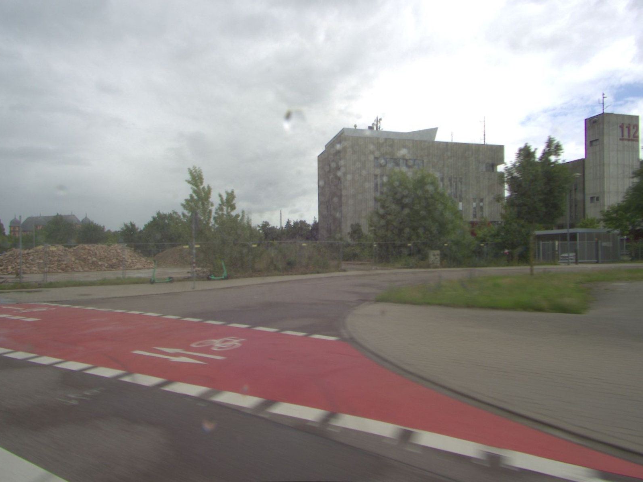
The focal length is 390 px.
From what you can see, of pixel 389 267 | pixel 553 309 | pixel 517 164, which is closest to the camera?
pixel 553 309

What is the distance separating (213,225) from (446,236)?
18948mm

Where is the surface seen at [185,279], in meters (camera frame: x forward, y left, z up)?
(20.86, 7.30, -2.00)

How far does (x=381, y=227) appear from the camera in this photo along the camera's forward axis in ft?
115

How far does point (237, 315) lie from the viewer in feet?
30.5

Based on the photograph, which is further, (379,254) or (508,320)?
(379,254)

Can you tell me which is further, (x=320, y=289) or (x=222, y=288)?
(x=222, y=288)

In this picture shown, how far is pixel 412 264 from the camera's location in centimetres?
3100

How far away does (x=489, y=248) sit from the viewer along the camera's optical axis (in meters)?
33.7

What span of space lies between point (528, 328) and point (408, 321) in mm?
2240

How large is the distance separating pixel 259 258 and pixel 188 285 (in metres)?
7.08

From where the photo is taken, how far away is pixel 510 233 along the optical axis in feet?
115

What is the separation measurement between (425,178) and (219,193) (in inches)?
732

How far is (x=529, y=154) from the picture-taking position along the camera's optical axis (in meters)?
19.4

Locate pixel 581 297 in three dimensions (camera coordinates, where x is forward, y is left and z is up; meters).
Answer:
(11.03, -7.04, -1.48)

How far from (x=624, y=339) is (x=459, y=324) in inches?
103

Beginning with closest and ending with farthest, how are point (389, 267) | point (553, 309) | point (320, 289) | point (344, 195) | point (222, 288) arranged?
point (553, 309) → point (320, 289) → point (222, 288) → point (389, 267) → point (344, 195)

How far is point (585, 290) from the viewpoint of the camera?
44.5 feet

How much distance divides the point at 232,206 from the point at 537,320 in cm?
1959

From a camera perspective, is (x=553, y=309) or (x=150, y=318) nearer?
(x=150, y=318)

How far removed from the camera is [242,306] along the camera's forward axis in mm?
10717

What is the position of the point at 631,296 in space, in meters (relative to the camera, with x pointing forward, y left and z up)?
(12.56, -9.50, -1.63)

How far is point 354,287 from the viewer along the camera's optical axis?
16.3 m
